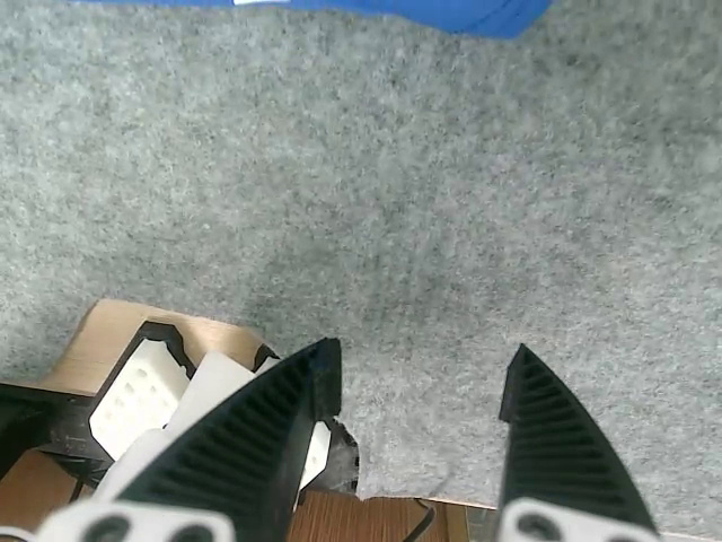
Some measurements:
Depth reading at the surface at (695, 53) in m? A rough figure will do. 0.16 meters
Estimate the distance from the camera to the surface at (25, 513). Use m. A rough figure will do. 0.27 meters
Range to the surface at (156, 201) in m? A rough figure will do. 0.20 meters
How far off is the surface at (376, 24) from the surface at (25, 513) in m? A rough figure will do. 0.30 meters
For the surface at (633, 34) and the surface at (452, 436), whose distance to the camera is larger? The surface at (452, 436)
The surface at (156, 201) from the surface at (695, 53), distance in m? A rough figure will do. 0.19 meters
